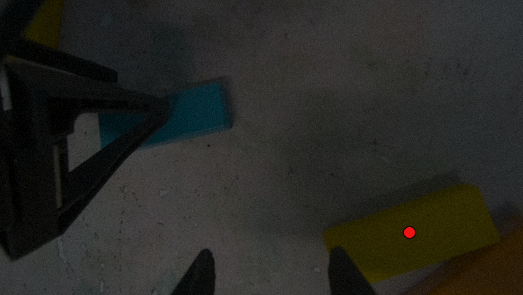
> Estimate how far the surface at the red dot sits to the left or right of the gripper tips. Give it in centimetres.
Right by 8.2 centimetres
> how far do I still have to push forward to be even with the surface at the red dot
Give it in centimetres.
3.8 centimetres
